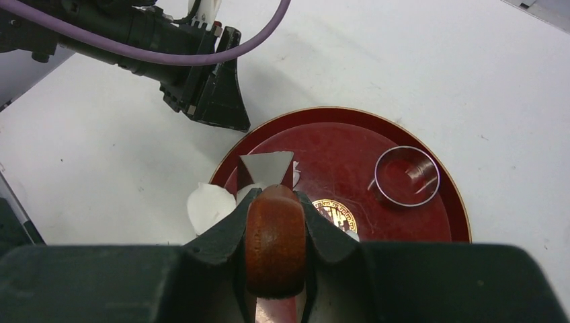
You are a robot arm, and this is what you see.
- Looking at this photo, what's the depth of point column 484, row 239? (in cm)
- approx. 32.5 centimeters
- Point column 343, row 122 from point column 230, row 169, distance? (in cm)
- approx. 16.0 centimeters
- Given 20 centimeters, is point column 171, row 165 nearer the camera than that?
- no
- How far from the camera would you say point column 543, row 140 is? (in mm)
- approx. 353 millimeters
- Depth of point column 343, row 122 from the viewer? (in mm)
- approx. 387 millimeters
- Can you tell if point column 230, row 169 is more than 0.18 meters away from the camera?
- yes
